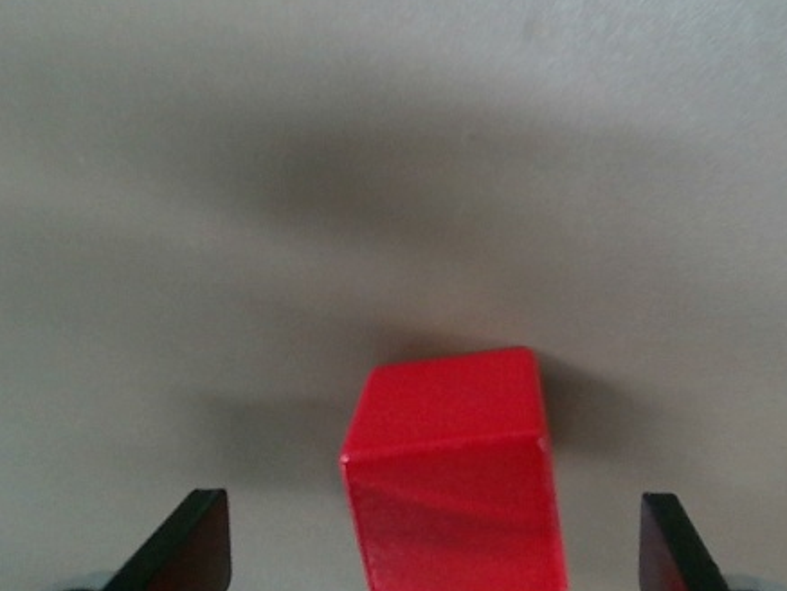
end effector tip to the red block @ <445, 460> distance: 15 mm
